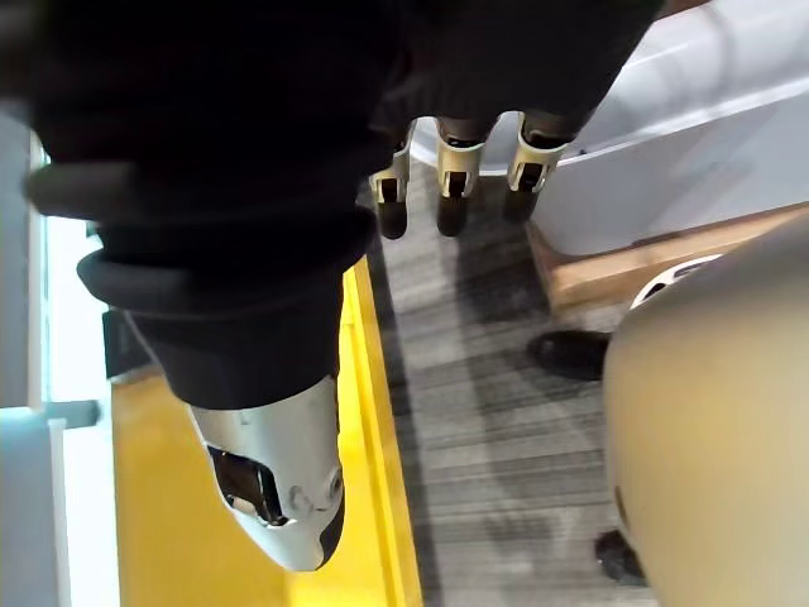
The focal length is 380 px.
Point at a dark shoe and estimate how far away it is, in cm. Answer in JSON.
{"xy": [571, 354], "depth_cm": 54.3}
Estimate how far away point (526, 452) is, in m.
0.565
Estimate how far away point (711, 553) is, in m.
0.077
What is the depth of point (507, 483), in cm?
57.0
